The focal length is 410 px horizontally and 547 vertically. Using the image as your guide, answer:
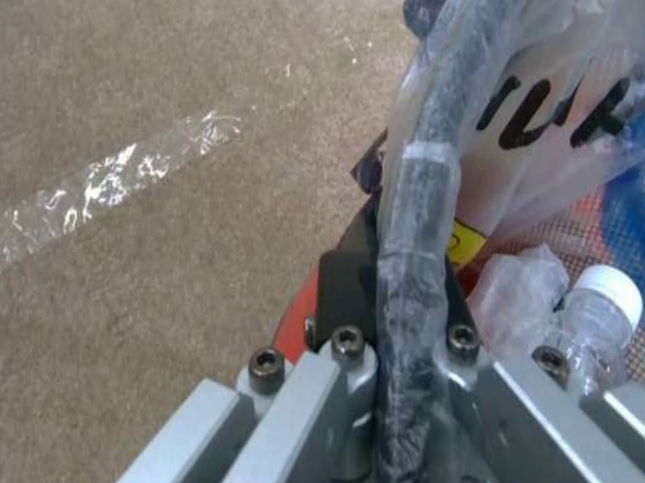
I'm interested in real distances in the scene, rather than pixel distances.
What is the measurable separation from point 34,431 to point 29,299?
8.9 centimetres

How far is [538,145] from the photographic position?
0.15 m

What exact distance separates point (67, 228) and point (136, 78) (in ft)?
0.52

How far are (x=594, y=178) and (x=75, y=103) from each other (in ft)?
1.59

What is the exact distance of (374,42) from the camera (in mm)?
604

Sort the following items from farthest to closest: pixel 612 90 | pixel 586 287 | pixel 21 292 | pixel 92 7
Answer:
pixel 92 7 > pixel 21 292 > pixel 586 287 > pixel 612 90

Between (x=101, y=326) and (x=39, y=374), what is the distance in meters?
0.05

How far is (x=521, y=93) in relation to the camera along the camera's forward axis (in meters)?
0.13

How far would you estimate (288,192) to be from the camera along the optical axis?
1.583ft

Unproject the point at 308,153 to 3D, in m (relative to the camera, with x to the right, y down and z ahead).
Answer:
(-0.017, -0.083, 0.508)

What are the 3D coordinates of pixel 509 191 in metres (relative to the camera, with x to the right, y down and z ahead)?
(0.082, -0.016, 0.174)

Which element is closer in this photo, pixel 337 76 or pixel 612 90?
pixel 612 90

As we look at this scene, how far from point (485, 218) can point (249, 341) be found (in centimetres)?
28.7

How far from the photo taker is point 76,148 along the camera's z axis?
43.5cm

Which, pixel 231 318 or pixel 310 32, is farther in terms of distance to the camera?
pixel 310 32

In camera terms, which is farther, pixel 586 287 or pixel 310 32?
pixel 310 32

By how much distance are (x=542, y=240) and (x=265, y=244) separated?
0.29 m

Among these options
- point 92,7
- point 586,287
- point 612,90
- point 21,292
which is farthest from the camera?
point 92,7

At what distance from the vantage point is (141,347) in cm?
38.6

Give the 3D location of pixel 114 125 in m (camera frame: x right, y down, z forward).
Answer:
(-0.226, -0.095, 0.455)

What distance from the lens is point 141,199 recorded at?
0.43 metres

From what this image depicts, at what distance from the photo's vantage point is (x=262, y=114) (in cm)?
50.9

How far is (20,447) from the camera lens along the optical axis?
33.7 cm
